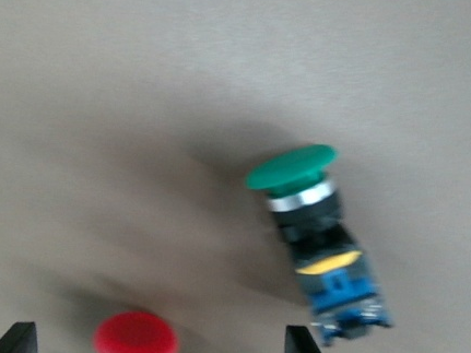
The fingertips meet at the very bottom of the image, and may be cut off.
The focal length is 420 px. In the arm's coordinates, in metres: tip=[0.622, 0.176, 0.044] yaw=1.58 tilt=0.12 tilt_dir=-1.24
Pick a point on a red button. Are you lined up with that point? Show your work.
Red button: pixel (134, 342)
Where the gripper would land: (182, 284)
Gap right in the picture ~ -0.019 m
Gap up in the picture ~ -0.020 m
Picture right, in the arm's axes = (cos(yaw), sin(yaw)) = (cos(1.58), sin(1.58)) = (-0.009, 1.000)
Picture up, in the arm's axes = (-sin(yaw), cos(yaw)) = (-1.000, -0.009)
Move = gap right * picture right + gap up * picture up = -0.019 * (-0.009, 1.000) + (-0.020) * (-1.000, -0.009) = (0.020, -0.019) m
Goal = tip + move = (0.622, 0.176) + (0.020, -0.019) = (0.642, 0.157) m
Length of the move = sqrt(0.020**2 + (-0.019)**2) = 0.028 m
Lined up (within 0.02 m)? 0.028 >= 0.02, so no
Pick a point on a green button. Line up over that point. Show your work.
Green button: pixel (305, 197)
Where the gripper would land: (182, 284)
Gap right in the picture ~ 0.054 m
Gap up in the picture ~ 0.052 m
Picture right, in the arm's axes = (cos(yaw), sin(yaw)) = (cos(1.58), sin(1.58)) = (-0.009, 1.000)
Picture up, in the arm's axes = (-sin(yaw), cos(yaw)) = (-1.000, -0.009)
Move = gap right * picture right + gap up * picture up = 0.054 * (-0.009, 1.000) + 0.052 * (-1.000, -0.009) = (-0.052, 0.054) m
Goal = tip + move = (0.622, 0.176) + (-0.052, 0.054) = (0.570, 0.230) m
Length of the move = sqrt((-0.052)**2 + 0.054**2) = 0.075 m
Lined up to begin with (within 0.02 m)? 0.075 >= 0.02, so no
